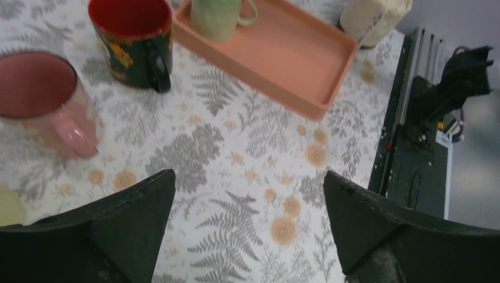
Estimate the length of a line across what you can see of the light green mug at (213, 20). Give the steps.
Physical size ≈ 12.5 cm
Opposite edges: (191, 20), (255, 20)
Size in pixels = 255 − 191 = 64 px
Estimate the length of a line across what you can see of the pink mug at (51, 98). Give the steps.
Physical size ≈ 12.1 cm
Opposite edges: (51, 54), (51, 154)
Size in pixels = 154 − 54 = 100 px
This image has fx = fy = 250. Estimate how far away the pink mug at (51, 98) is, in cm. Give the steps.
Depth = focal length × physical size ÷ size in pixels = 250 × 12.1 ÷ 100 = 30.2 cm
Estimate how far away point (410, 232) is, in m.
0.068
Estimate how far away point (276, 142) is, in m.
0.442
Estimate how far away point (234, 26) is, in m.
0.474
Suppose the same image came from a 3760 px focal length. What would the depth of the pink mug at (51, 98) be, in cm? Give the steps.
Depth = focal length × physical size ÷ size in pixels = 3760 × 12.1 ÷ 100 = 455.0 cm
